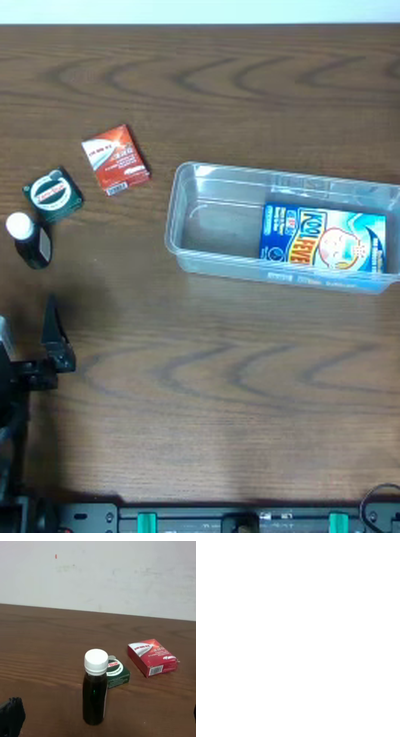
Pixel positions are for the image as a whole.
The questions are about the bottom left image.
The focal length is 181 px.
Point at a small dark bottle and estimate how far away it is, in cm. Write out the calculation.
Position in the image: (95, 687)
Edge pixels: (83, 686), (107, 687)
Size in pixels = sqrt((107 - 83)**2 + (687 - 686)**2) = 24 px
Actual size ~ 3.1 cm
Distance from the camera = focal length * actual size / size in pixels = 181 * 3.1 / 24 = 23.4 cm
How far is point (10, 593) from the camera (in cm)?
60.6
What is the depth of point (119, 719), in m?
0.273
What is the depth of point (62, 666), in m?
0.369
